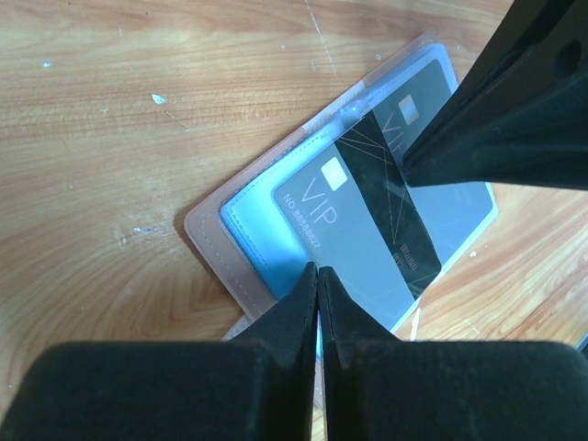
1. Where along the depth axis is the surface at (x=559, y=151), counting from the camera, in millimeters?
136 millimeters
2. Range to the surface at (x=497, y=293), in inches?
10 inches
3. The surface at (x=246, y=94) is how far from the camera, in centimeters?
14 centimeters
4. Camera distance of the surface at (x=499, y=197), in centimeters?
25 centimeters
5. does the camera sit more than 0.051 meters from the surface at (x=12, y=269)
yes
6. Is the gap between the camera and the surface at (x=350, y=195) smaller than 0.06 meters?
no
